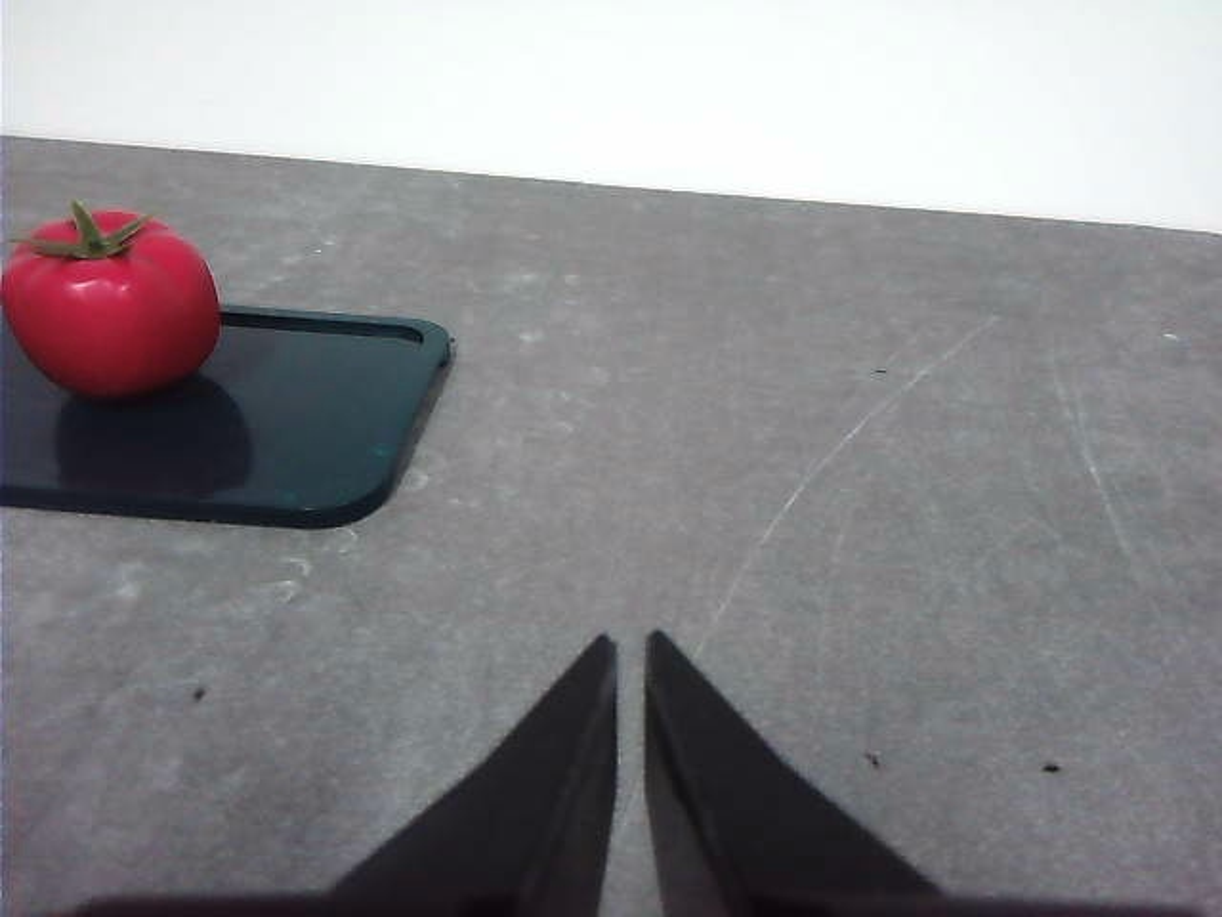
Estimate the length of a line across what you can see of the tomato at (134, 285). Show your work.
True size ≈ 7.7 cm
Endpoints: (31, 361), (192, 244)
Apparent size = √((192 - 31)² + (361 - 244)²) = 199 px
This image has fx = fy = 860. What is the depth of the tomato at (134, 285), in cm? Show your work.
Depth = focal length × true size / apparent size = 860 × 7.7 / 199 = 33.3 cm
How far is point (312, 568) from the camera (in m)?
0.298
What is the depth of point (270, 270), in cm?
50.0
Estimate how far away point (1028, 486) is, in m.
0.373
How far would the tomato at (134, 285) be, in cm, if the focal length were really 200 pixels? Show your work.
Depth = focal length × true size / apparent size = 200 × 7.7 / 199 = 7.7 cm
